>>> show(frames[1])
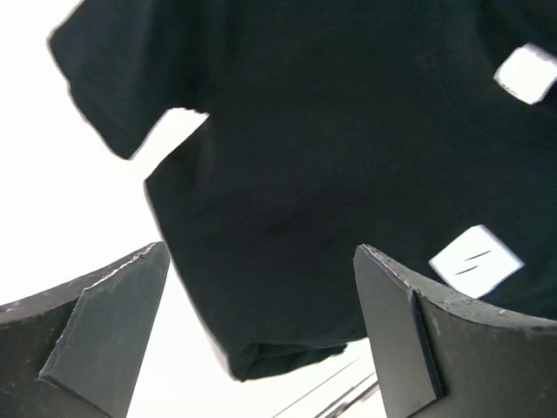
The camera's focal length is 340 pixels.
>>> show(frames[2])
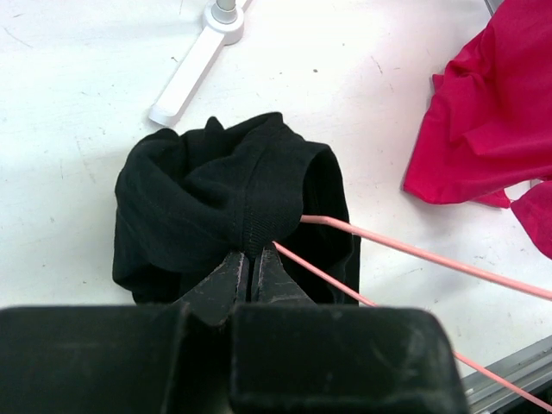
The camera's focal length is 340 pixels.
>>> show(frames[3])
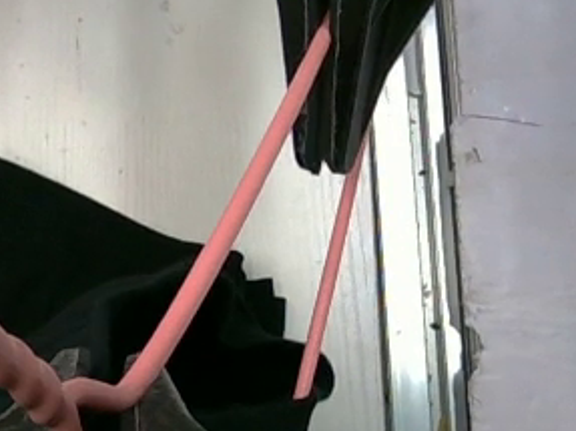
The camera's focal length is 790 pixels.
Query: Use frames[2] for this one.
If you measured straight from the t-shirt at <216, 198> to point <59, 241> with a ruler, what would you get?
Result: roughly 33.1 centimetres
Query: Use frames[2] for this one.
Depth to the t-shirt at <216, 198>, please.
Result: Estimated at 14.1 centimetres.
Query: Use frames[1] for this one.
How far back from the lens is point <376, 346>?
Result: 11.9 centimetres from the camera.
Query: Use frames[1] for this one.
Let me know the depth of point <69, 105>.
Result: I'd say 46.2 centimetres.
